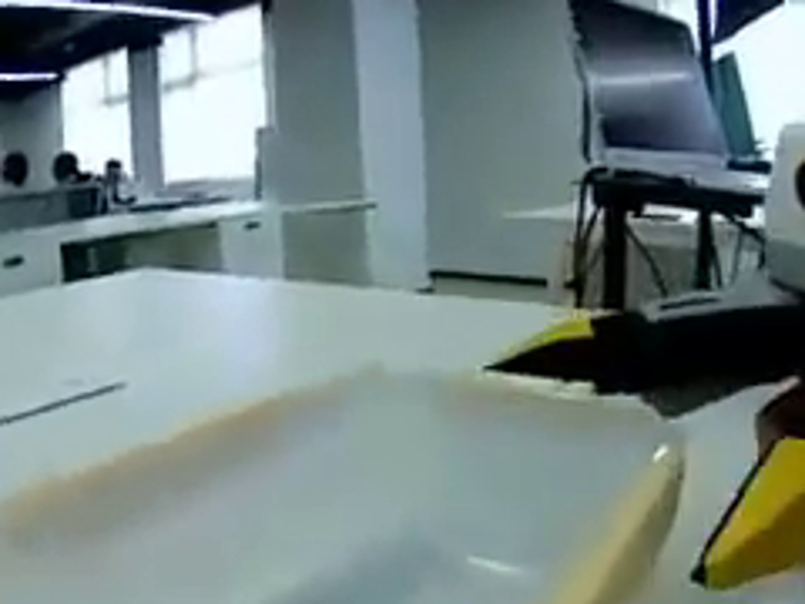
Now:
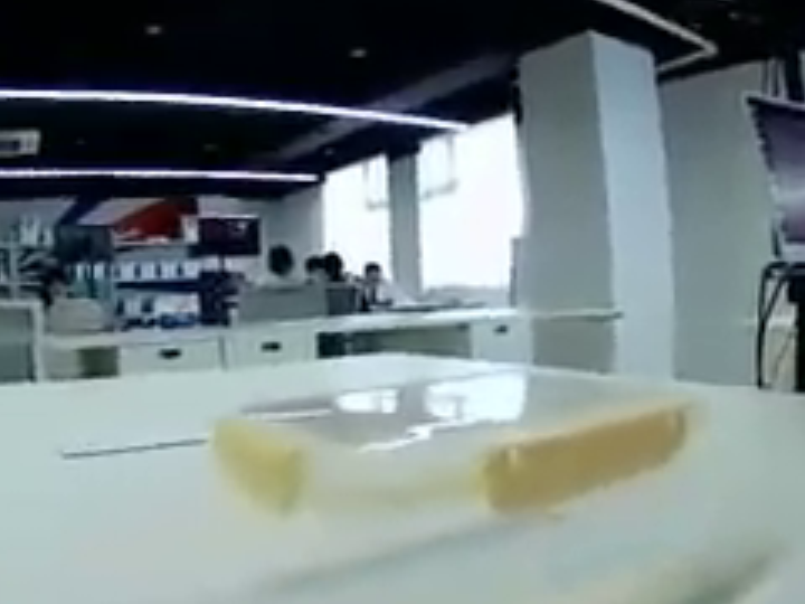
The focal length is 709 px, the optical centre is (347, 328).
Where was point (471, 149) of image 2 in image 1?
[215, 40]
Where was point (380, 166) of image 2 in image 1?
[121, 59]
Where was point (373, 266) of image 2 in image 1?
[114, 164]
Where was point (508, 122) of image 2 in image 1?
[255, 12]
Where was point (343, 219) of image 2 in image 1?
[82, 117]
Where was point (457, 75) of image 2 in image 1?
out of view
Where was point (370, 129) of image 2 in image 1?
[113, 22]
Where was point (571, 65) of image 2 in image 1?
out of view
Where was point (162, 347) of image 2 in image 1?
out of view
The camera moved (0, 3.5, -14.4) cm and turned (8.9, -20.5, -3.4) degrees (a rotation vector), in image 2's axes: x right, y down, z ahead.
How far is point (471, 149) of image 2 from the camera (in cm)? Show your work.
Same point in image 1: (215, 40)
Lens distortion: too large to triangulate
Depth by eye ≈ 554.8 cm
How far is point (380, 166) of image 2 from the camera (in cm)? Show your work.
Same point in image 1: (121, 59)
Lens distortion: too large to triangulate
Depth by eye ≈ 577.9 cm
